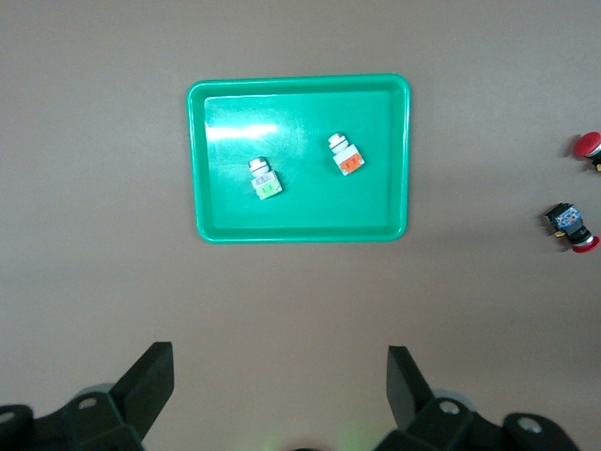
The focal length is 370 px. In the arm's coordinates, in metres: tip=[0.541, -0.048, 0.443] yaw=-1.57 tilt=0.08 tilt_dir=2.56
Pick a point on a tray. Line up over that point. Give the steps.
Tray: at (300, 211)
Going straight down, the gripper lands at: (309, 224)
Gap right in the picture ≈ -0.014 m
Gap up in the picture ≈ 0.021 m
Picture right, in the arm's axes = (cos(yaw), sin(yaw)) = (cos(-1.57), sin(-1.57)) = (0.001, -1.000)
Picture up, in the arm's axes = (-sin(yaw), cos(yaw)) = (1.000, 0.001)
Move = gap right × picture right + gap up × picture up = -0.014 × (0.001, -1.000) + 0.021 × (1.000, 0.001) = (0.021, 0.014) m
New position = tip + move = (0.541, -0.048) + (0.021, 0.014) = (0.562, -0.034) m
Length of the move = √(0.021² + 0.014²) = 0.025 m
Lined up before moving (within 0.02 m)? 0.025 ≥ 0.02, so no
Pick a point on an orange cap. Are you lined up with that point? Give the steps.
Orange cap: at (346, 156)
Going straight down, the gripper lands at: (309, 224)
Gap right in the picture ≈ 0.060 m
Gap up in the picture ≈ 0.109 m
Picture right, in the arm's axes = (cos(yaw), sin(yaw)) = (cos(-1.57), sin(-1.57)) = (0.001, -1.000)
Picture up, in the arm's axes = (-sin(yaw), cos(yaw)) = (1.000, 0.001)
Move = gap right × picture right + gap up × picture up = 0.060 × (0.001, -1.000) + 0.109 × (1.000, 0.001) = (0.109, -0.060) m
New position = tip + move = (0.541, -0.048) + (0.109, -0.060) = (0.650, -0.108) m
Length of the move = √(0.109² + (-0.060)²) = 0.124 m
Lined up (within 0.02 m)? 0.124 ≥ 0.02, so no
